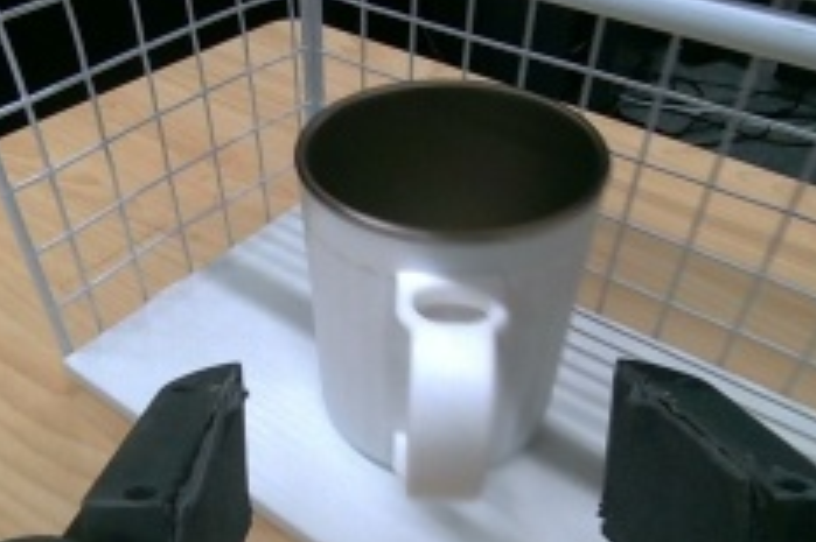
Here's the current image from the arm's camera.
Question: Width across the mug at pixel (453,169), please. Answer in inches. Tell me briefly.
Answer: The span of the mug at pixel (453,169) from edge to edge is 3.1 in.

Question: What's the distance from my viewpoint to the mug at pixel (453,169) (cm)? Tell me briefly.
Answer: Looking through the camera, the mug at pixel (453,169) is about 26.3 cm away.

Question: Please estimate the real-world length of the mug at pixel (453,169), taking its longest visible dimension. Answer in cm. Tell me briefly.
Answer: The longest visible dimension of the mug at pixel (453,169) is 12.8 cm.

